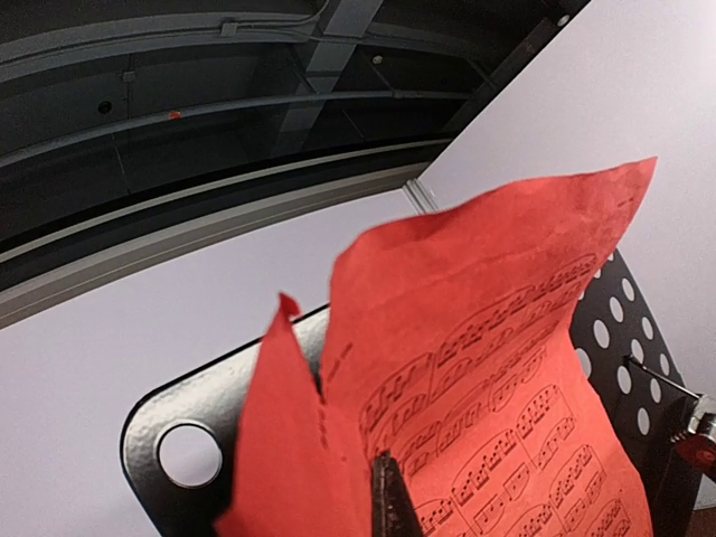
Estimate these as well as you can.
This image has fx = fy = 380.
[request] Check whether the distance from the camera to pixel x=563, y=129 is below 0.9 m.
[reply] yes
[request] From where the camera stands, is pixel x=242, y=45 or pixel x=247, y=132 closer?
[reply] pixel x=242, y=45
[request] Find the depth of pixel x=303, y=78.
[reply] about 2.16 m
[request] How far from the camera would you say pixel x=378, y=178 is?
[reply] about 3.11 m
